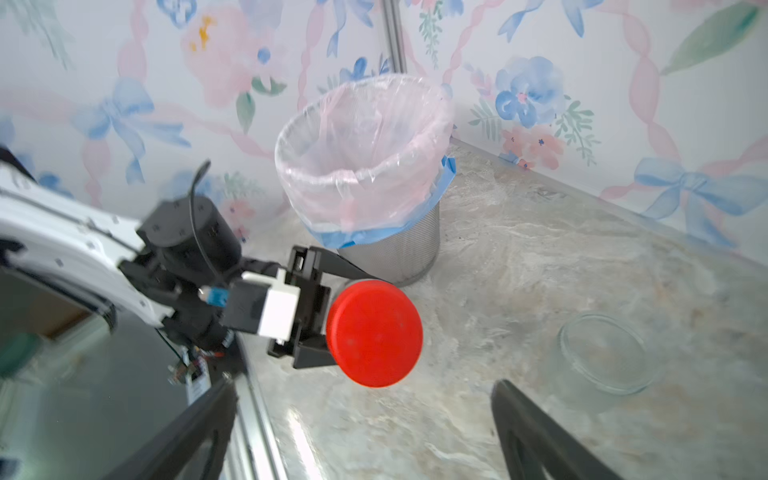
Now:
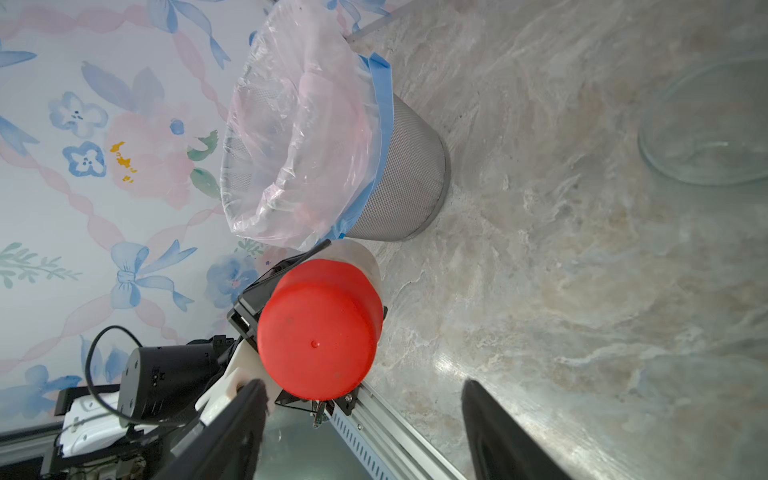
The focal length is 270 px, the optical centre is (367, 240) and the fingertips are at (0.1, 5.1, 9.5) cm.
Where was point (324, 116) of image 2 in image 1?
[416, 167]
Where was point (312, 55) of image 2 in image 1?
[435, 130]
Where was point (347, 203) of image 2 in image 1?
[374, 226]
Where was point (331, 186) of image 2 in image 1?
[377, 207]
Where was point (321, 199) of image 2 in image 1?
[365, 209]
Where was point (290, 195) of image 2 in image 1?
[355, 189]
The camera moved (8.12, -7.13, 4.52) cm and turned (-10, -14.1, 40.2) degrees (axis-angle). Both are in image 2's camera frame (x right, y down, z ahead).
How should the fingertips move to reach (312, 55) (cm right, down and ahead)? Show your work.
Same point in image 1: (435, 130)
Lens distortion: small, but non-square pixels can throw off triangulation
Estimated depth ≈ 23.7 cm
Right of the camera ≈ -4.8 cm
Down from the camera ≈ -15.2 cm
Offset = (right, down, depth) − fingertips = (-4.8, -15.2, 23.7) − (0.1, 5.1, 9.5) = (-4.9, -20.3, 14.2) cm
If I closed now, would that point be between the fingertips? no
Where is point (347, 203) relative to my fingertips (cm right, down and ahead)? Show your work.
Same point in image 1: (374, 226)
Lens distortion: small
Without the rotation = (374, 226) rotated by (10, 14.1, -40.2) degrees = (410, 156)
Disparity in x = 410 − 347 = 63 px
Pixels from centre = 410 − 367 = 43 px
Depth = (focal length × move right − pixels from centre × move ahead) ÷ disparity = (270 × 8.12 − 43 × 4.52) ÷ 63 = (2192.4 − 194.36) ÷ 63 = 1998.04 ÷ 63 = 31.7 cm
Right of the camera ≈ -2.4 cm
Down from the camera ≈ -4.0 cm
Offset = (right, down, depth) − fingertips = (-2.4, -4.0, 31.7) − (0.1, 5.1, 9.5) = (-2.5, -9.1, 22.2) cm
If I closed now, would that point be between the fingertips? no
